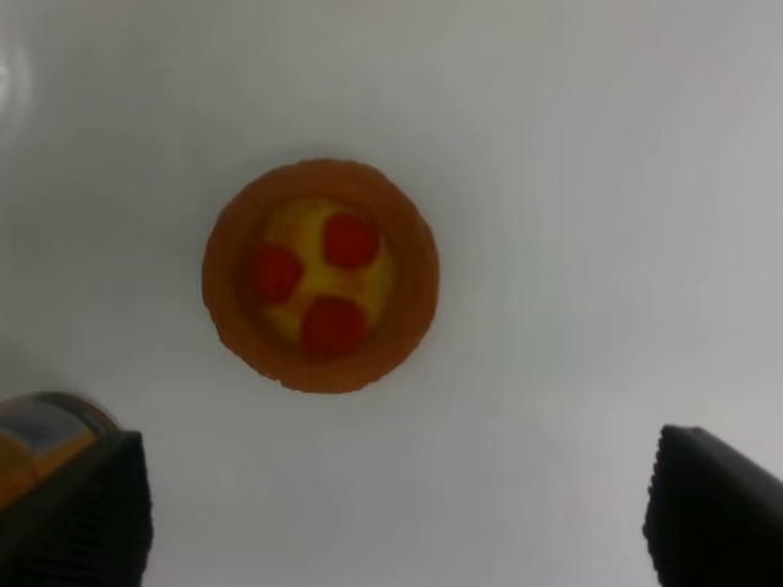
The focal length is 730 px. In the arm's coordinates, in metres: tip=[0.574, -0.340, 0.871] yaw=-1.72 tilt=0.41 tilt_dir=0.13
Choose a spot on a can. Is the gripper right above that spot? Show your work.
Can: at (37, 444)
Where the gripper would land: (447, 386)
Gap right in the picture ≈ -0.119 m
Gap up in the picture ≈ -0.013 m
Picture right, in the arm's axes = (cos(yaw), sin(yaw)) = (cos(-1.72), sin(-1.72)) = (-0.149, -0.989)
Picture up, in the arm's axes = (-sin(yaw), cos(yaw)) = (0.989, -0.149)
Move = gap right · picture right + gap up · picture up = -0.119 · (-0.149, -0.989) + (-0.013) · (0.989, -0.149) = (0.005, 0.120) m
Target = tip + move = (0.574, -0.340) + (0.005, 0.120) = (0.579, -0.220) m
Length of the move = √(0.005² + 0.120²) = 0.120 m
Lined up (within 0.02 m)? 0.120 ≥ 0.02, so no
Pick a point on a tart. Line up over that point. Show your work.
Tart: at (321, 275)
Where the gripper would land: (447, 386)
Gap right in the picture ≈ -0.037 m
Gap up in the picture ≈ 0.037 m
Picture right, in the arm's axes = (cos(yaw), sin(yaw)) = (cos(-1.72), sin(-1.72)) = (-0.149, -0.989)
Picture up, in the arm's axes = (-sin(yaw), cos(yaw)) = (0.989, -0.149)
Move = gap right · picture right + gap up · picture up = -0.037 · (-0.149, -0.989) + 0.037 · (0.989, -0.149) = (0.042, 0.031) m
Target = tip + move = (0.574, -0.340) + (0.042, 0.031) = (0.616, -0.309) m
Length of the move = √(0.042² + 0.031²) = 0.052 m
Already lined up (within 0.02 m)? 0.052 ≥ 0.02, so no
